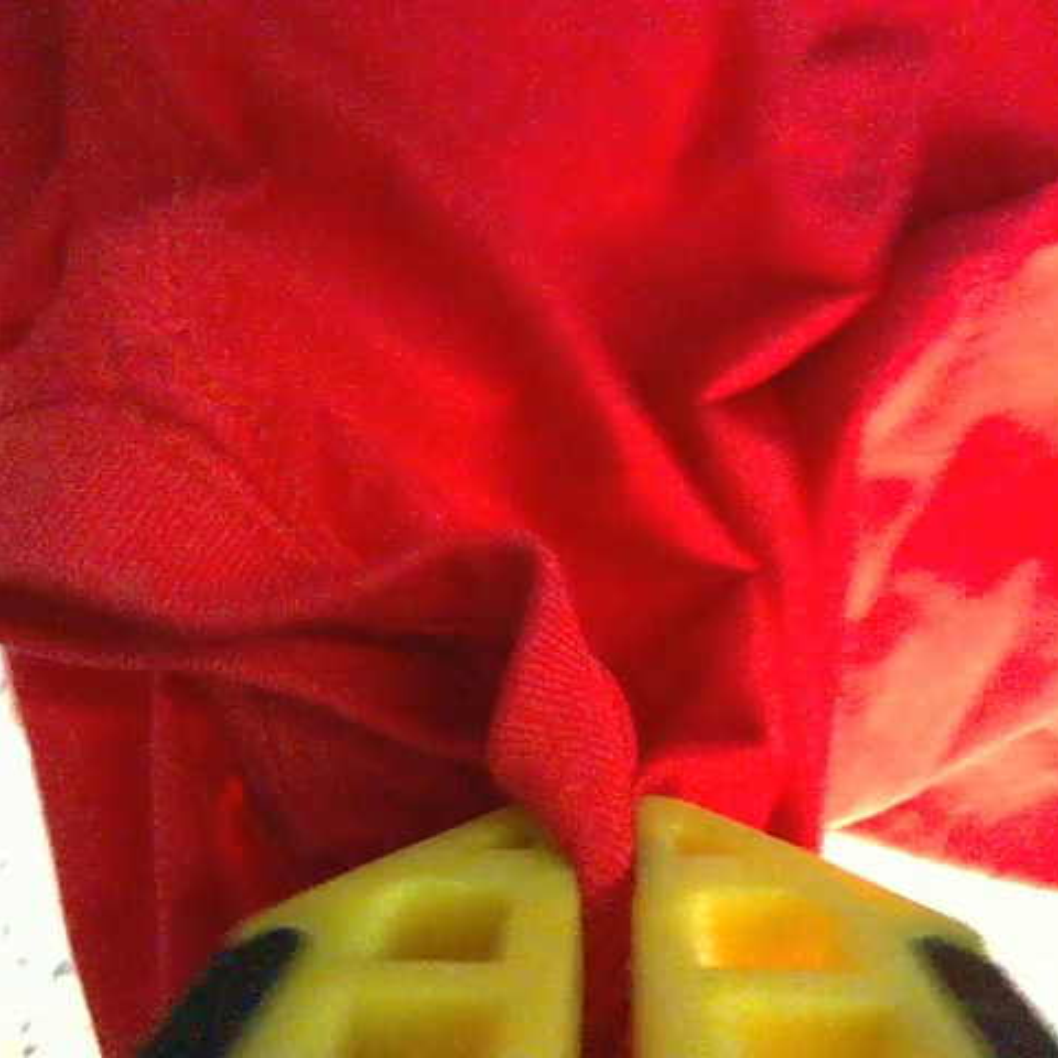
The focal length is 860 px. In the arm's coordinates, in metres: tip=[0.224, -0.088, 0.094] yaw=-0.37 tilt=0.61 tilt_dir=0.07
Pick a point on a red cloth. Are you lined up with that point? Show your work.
Red cloth: at (574, 408)
Where the gripper would land if lowered straight down: (378, 629)
Offset right in the picture ≈ 0.026 m
Offset up in the picture ≈ 0.041 m
Picture right, in the arm's axes = (cos(yaw), sin(yaw)) = (cos(-0.37), sin(-0.37)) = (0.932, -0.362)
Picture up, in the arm's axes = (-sin(yaw), cos(yaw)) = (0.362, 0.932)
Move = offset right × picture right + offset up × picture up = 0.026 × (0.932, -0.362) + 0.041 × (0.362, 0.932) = (0.039, 0.029) m
Target = tip + move = (0.224, -0.088) + (0.039, 0.029) = (0.263, -0.059) m
Length of the move = √(0.039² + 0.029²) = 0.049 m
Lined up (within 0.02 m)? 0.049 ≥ 0.02, so no
